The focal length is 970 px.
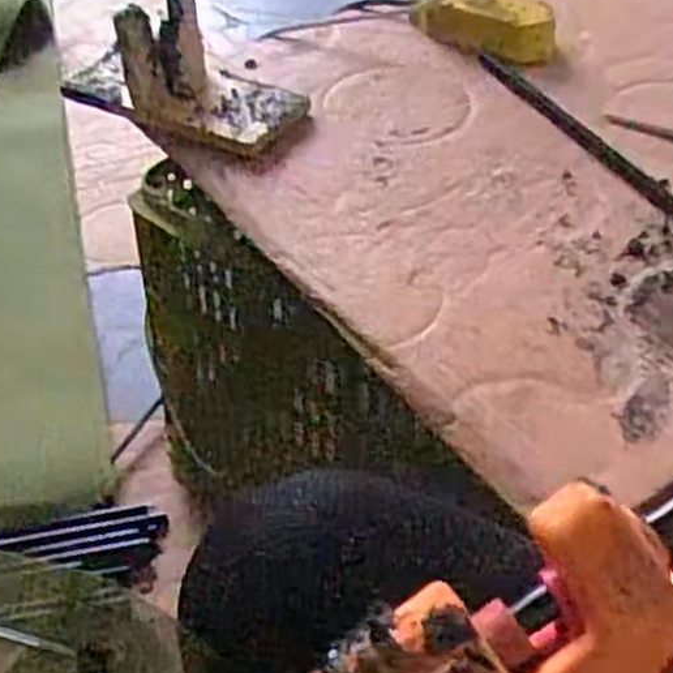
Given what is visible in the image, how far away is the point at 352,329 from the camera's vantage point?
595mm

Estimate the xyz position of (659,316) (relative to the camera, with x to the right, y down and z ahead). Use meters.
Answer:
(0.197, -0.012, 0.594)

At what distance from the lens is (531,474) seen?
51.1 centimetres

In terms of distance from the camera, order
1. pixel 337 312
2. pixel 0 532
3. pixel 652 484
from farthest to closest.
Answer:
pixel 0 532, pixel 337 312, pixel 652 484

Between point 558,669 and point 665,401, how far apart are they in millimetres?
304

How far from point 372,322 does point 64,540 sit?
0.413 m

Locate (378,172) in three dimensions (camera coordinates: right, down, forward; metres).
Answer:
(0.031, -0.121, 0.719)

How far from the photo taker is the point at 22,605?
2.668 ft

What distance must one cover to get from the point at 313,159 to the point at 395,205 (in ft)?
0.266

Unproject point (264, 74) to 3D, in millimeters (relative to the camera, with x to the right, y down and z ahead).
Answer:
(-60, -218, 809)

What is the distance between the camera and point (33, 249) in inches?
49.86

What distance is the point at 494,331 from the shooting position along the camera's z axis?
0.590 metres

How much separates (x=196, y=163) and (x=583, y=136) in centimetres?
29.3

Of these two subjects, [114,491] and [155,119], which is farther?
[114,491]

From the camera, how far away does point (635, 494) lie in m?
0.500

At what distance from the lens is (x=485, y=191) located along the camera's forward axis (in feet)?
2.264

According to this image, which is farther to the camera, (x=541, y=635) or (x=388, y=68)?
(x=388, y=68)

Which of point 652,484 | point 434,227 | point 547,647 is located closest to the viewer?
point 547,647

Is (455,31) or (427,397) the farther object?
(455,31)

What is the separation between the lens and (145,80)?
743 millimetres

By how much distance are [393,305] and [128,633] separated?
401mm

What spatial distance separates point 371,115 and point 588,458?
0.366m

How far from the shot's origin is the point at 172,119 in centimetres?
75.1
